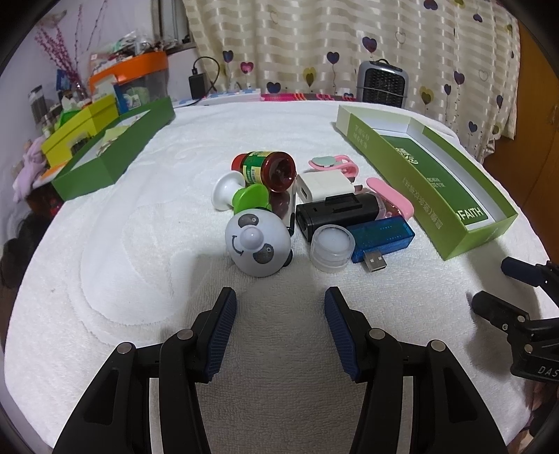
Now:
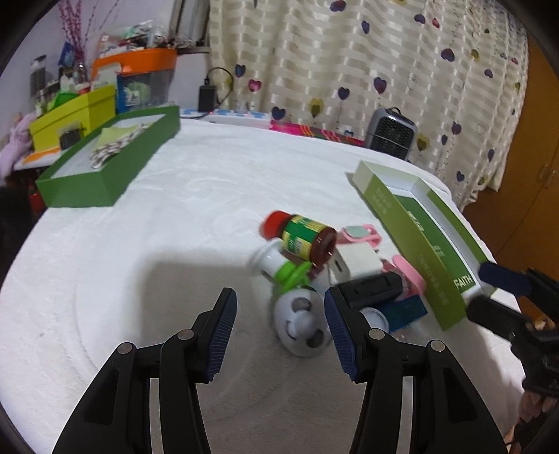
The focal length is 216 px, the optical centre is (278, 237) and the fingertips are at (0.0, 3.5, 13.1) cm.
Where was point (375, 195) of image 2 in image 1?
[355, 133]
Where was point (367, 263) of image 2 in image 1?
[333, 186]
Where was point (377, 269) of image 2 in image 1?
[347, 191]
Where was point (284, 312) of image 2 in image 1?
[231, 229]
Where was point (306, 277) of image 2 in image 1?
[267, 204]
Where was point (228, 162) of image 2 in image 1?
[213, 131]
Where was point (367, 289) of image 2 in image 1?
[328, 207]
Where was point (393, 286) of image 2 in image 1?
[363, 205]
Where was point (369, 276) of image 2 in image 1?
[334, 195]
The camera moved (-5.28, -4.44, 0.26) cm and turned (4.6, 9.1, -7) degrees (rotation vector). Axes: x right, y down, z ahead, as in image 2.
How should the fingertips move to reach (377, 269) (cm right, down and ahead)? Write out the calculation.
In image 1: (347, 191)
Lens distortion: too large to triangulate
Depth by eye ≈ 16.5 cm
Right of the camera ≈ 8.2 cm
Down from the camera ≈ 2.7 cm
From the fingertips = (right, down, depth) − fingertips = (8.2, 2.7, 16.5) − (0.0, 3.5, 13.1) = (8.2, -0.8, 3.4) cm
If I closed now, would that point be between the fingertips? no
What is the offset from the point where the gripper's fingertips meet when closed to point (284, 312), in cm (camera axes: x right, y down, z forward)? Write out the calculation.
In image 1: (231, 229)
Lens distortion: small
With the camera's turn undone = (231, 229) rotated by (-4.6, -9.1, 7) degrees = (194, 238)
Parallax in x = 194 − 284 = -90 px
Pixels from centre = 194 − 278 = -84 px
Depth = (focal length × move right − pixels from centre × move ahead) ÷ parallax = (216 × (-5.28) − (-84) × 0.26) ÷ (-90) = (-1140.48 − (-21.84)) ÷ (-90) = -1118.64 ÷ (-90) = 12.4 cm
Right of the camera ≈ 0.4 cm
Down from the camera ≈ 4.6 cm
From the fingertips = (right, down, depth) − fingertips = (0.4, 4.6, 12.4) − (0.0, 3.5, 13.1) = (0.4, 1.1, -0.7) cm
If I closed now, would that point be between the fingertips? yes
